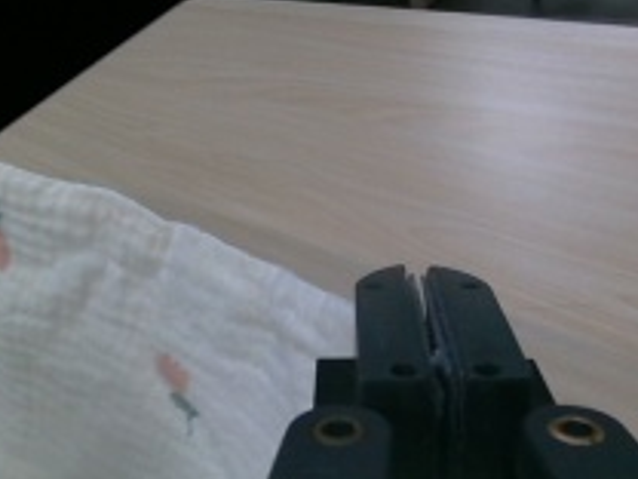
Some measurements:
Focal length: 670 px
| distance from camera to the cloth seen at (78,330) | 24.0 cm. |
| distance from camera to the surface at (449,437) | 8.0 cm. |
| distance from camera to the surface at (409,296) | 10.1 cm. |
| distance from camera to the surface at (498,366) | 7.9 cm. |
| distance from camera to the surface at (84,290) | 23.5 cm. |
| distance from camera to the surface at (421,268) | 27.9 cm. |
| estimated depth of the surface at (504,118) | 33.6 cm. |
